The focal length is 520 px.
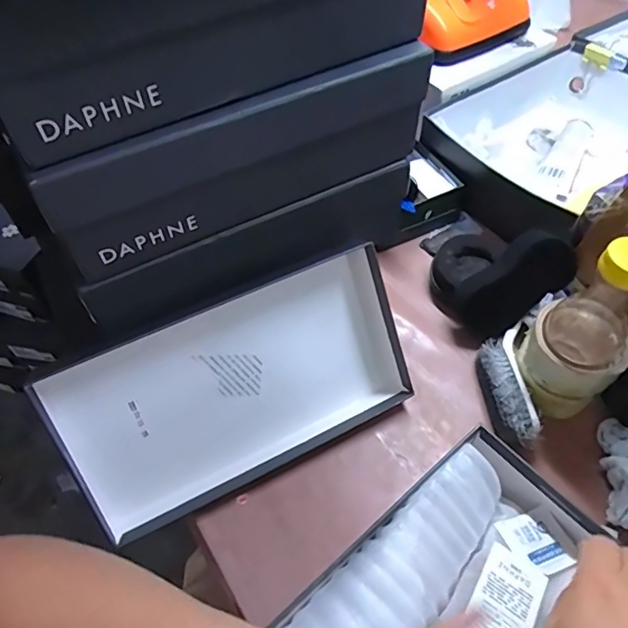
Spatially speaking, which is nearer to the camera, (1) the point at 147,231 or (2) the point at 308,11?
(2) the point at 308,11

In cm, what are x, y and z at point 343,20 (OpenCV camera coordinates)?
(2.0, -19.7, 34.7)

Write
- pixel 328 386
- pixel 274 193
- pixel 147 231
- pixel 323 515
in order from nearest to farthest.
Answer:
pixel 147 231 < pixel 274 193 < pixel 323 515 < pixel 328 386

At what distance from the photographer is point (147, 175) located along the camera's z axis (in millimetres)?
335

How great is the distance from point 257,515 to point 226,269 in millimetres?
219

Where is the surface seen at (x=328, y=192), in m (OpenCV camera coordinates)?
(0.013, -0.104, 0.440)

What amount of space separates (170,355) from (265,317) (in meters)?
0.088

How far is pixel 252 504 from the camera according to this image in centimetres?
46.6

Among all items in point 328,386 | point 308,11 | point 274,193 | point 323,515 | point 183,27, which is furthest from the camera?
point 328,386

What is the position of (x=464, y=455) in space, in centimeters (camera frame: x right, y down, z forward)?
(11.9, 11.2, 40.7)

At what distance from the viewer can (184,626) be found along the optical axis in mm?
287

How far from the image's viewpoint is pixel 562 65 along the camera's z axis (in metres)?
0.775

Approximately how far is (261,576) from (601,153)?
75.6 centimetres

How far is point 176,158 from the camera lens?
0.337 meters

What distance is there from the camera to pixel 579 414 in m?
0.515

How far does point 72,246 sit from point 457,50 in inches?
23.39

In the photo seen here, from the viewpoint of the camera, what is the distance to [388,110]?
1.347ft

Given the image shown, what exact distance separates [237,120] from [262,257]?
0.447 ft

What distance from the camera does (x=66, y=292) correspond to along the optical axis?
1008 mm

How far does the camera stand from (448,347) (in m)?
0.569

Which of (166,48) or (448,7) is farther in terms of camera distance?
(448,7)

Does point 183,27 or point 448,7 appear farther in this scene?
point 448,7

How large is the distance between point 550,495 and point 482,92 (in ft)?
1.806
